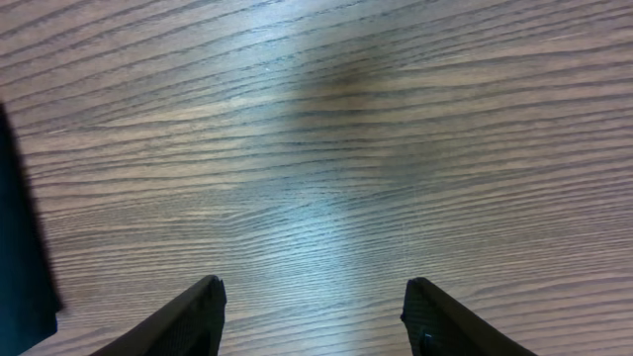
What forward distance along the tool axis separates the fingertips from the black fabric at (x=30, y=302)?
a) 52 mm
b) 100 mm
b
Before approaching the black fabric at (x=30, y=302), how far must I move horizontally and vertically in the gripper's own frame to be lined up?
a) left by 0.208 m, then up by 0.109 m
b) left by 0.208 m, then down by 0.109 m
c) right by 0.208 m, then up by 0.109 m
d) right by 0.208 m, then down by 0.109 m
b
